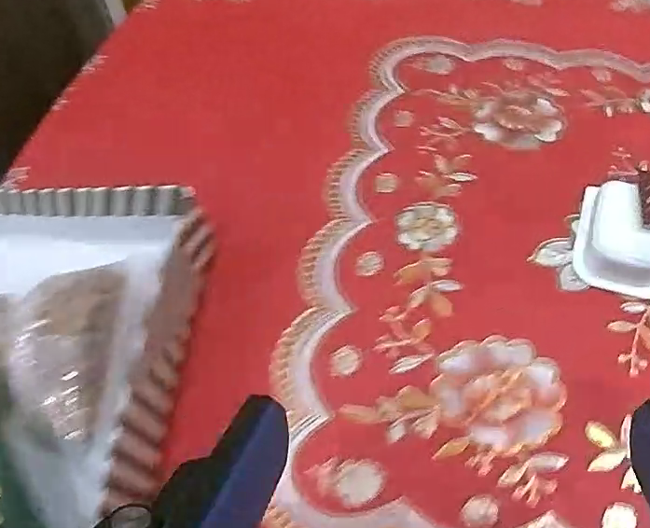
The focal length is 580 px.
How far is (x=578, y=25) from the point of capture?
1.021 ft

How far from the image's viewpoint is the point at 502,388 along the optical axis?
7.92 inches

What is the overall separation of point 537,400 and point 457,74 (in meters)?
0.188

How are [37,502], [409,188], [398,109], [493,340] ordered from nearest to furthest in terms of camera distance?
[37,502] < [493,340] < [409,188] < [398,109]

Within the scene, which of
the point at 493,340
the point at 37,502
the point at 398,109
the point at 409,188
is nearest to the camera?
the point at 37,502

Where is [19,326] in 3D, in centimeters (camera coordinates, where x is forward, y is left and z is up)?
(20.8, 12.6, -2.5)

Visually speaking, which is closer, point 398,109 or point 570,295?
point 570,295

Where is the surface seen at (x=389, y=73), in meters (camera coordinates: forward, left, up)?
(0.310, -0.034, 0.107)

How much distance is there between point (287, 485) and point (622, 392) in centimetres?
13.0

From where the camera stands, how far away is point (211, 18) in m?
0.380

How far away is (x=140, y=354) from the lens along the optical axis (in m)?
0.198

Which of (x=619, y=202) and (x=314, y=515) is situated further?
(x=619, y=202)

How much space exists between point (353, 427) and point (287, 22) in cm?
27.0

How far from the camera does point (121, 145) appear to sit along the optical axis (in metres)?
0.319

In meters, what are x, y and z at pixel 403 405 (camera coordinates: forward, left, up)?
(0.206, -0.028, -0.052)

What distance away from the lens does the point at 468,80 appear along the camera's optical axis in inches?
11.62

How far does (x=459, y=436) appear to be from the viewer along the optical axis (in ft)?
0.641

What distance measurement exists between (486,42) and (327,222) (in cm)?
15.5

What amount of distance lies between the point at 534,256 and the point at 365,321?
0.076 metres

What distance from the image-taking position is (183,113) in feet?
1.063

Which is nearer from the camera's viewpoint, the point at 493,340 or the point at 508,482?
the point at 508,482

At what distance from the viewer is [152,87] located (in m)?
0.345

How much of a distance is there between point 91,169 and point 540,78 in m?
0.261
